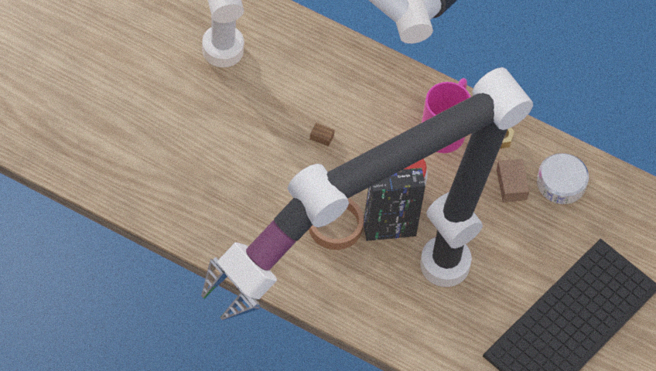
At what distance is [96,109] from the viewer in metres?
3.917

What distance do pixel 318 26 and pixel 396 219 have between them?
0.446 metres

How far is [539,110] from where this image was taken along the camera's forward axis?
5088 millimetres

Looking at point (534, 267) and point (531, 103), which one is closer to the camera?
point (531, 103)

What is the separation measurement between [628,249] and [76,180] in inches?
36.78

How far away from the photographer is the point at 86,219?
488.8 centimetres

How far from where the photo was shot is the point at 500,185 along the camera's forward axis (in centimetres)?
387.1

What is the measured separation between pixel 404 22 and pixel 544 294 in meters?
0.510

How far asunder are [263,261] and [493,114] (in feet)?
1.325

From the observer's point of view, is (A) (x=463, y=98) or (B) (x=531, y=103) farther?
(A) (x=463, y=98)

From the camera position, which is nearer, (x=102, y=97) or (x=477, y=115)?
(x=477, y=115)

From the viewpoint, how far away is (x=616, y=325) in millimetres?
3748

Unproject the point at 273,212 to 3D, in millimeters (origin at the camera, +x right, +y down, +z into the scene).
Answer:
(-92, 45, 3836)

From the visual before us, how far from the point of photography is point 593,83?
5.131 metres

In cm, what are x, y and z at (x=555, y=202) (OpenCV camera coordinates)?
(38.6, 2.9, 386.8)

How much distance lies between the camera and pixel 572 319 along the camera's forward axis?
147.62 inches

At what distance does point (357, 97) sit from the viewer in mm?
3958
